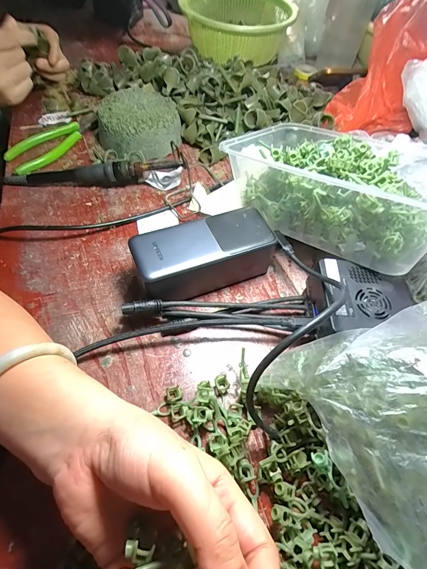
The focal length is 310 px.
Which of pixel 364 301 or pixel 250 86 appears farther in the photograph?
pixel 250 86

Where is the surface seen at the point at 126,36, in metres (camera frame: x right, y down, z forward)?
(-0.187, -0.535, 0.673)

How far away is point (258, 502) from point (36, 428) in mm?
154

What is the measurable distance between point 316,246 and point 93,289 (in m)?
0.22

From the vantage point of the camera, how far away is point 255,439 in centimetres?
23.9

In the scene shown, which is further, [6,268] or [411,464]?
[6,268]

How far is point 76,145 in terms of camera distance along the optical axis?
414mm

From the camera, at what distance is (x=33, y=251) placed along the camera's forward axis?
319mm

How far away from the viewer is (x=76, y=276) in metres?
0.31

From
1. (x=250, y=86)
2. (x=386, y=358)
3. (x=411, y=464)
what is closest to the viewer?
(x=411, y=464)

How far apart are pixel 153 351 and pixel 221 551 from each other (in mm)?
163

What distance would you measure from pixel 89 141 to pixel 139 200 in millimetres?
133

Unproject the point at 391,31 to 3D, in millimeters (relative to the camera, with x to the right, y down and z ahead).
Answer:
(214, -305, 376)

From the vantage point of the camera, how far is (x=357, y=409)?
18.5 cm

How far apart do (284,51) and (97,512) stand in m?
0.76

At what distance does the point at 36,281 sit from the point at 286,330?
242 millimetres

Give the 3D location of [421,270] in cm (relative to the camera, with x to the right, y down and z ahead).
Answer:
(20.0, -1.4, 30.1)

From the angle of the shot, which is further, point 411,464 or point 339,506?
point 339,506

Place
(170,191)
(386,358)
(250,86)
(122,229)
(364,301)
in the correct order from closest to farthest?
(386,358), (364,301), (122,229), (170,191), (250,86)

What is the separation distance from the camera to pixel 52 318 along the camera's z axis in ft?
0.93

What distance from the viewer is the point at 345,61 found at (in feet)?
1.92

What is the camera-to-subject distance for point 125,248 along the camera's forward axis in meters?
0.33

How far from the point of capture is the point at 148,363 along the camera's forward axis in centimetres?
26.6
